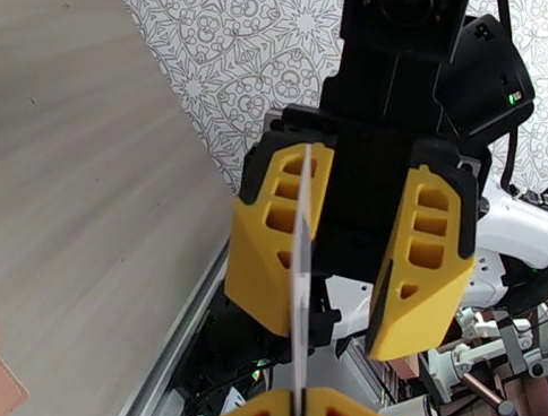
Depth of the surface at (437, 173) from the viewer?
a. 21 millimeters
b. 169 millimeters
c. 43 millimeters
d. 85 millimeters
b.
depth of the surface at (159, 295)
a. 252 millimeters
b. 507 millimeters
b.
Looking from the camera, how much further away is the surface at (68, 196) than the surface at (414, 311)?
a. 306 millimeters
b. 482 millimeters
a.
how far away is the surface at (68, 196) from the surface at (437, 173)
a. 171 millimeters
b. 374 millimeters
b.
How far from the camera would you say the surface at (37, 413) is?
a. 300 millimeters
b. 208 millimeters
a.
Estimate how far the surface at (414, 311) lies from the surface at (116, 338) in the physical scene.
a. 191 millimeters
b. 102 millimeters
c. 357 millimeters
c.
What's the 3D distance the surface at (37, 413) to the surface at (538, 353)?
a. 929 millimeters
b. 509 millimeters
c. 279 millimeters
a.
